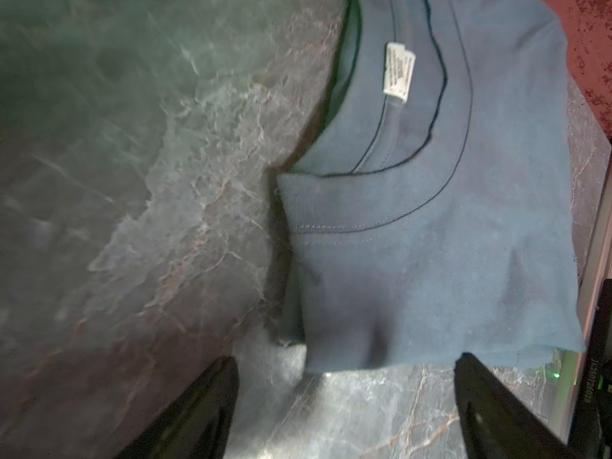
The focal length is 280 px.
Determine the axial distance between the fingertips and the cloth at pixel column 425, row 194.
0.066 meters
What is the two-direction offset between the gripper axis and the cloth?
0.041 meters right, 0.032 meters up
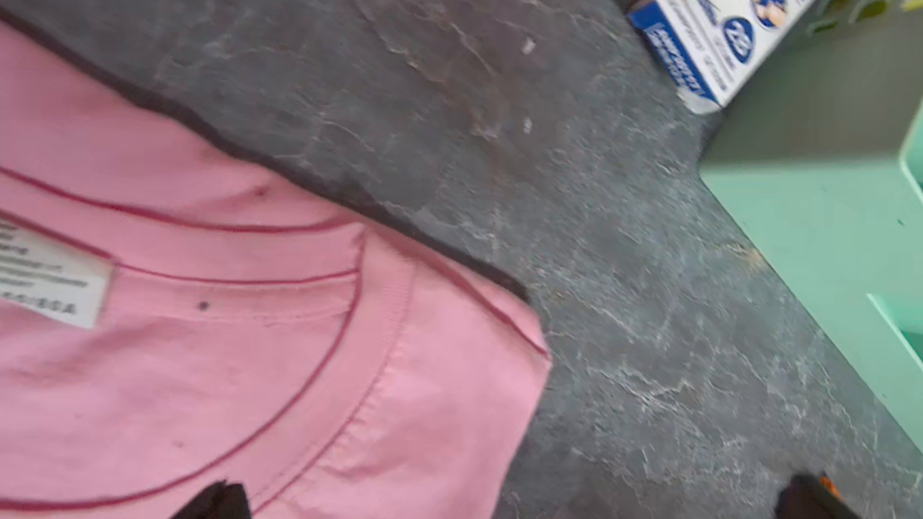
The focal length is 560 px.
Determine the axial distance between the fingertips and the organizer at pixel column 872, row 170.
0.112 meters
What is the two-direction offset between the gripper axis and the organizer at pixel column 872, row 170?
0.125 meters right, 0.006 meters up
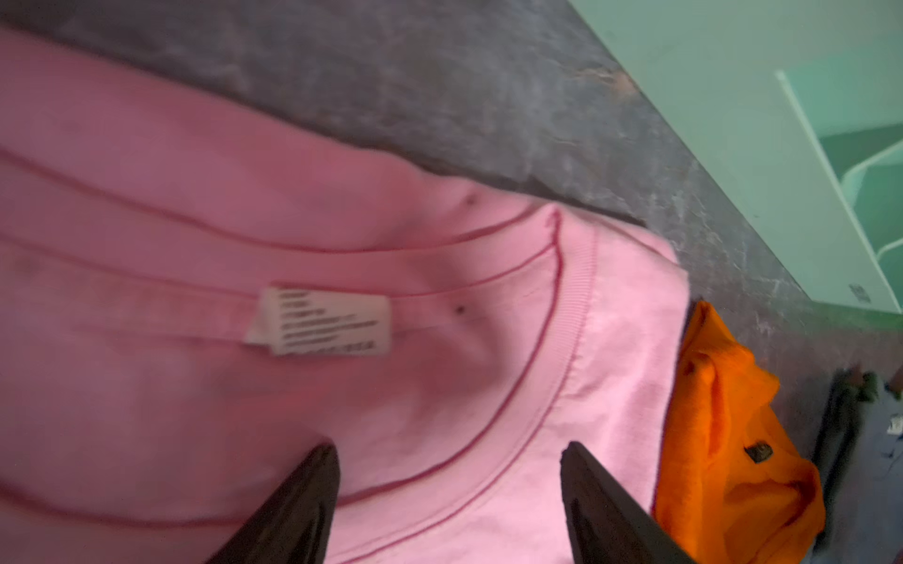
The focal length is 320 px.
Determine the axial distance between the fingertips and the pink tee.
0.013 meters
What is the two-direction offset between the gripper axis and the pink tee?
0.067 meters left, 0.069 meters up
